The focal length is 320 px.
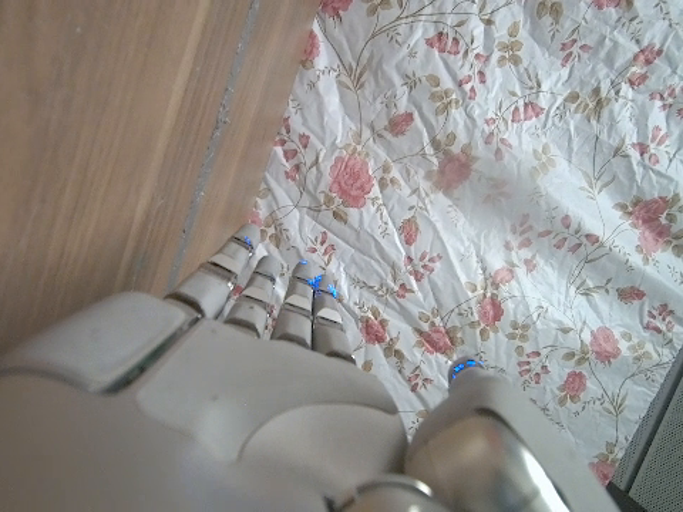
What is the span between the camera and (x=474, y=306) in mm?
581

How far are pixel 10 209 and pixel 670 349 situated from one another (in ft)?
3.00

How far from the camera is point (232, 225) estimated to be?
427 mm

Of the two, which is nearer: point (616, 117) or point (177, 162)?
point (177, 162)

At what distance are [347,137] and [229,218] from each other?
9.85 inches

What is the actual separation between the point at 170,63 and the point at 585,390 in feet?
2.58

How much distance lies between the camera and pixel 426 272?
0.57 metres

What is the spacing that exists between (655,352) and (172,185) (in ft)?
2.75

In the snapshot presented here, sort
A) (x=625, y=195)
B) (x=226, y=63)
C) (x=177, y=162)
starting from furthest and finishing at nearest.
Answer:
(x=625, y=195), (x=226, y=63), (x=177, y=162)

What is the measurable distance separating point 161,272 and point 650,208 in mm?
769

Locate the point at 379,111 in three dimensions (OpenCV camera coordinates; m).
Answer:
(0.060, -0.221, 0.542)

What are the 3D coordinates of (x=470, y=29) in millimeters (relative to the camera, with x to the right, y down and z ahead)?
(200, -330, 528)

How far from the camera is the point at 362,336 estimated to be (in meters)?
0.57

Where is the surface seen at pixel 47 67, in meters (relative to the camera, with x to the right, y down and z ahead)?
(-0.102, -0.060, 0.106)

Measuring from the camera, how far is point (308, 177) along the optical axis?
539mm

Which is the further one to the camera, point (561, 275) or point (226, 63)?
point (561, 275)

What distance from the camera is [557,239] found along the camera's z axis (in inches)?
23.18

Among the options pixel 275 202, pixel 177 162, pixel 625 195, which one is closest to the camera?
pixel 177 162

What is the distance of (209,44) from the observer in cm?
21.1

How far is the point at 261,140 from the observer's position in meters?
0.43

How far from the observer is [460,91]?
539mm

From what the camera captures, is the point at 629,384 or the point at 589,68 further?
the point at 629,384

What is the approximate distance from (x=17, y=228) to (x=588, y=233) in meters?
0.73
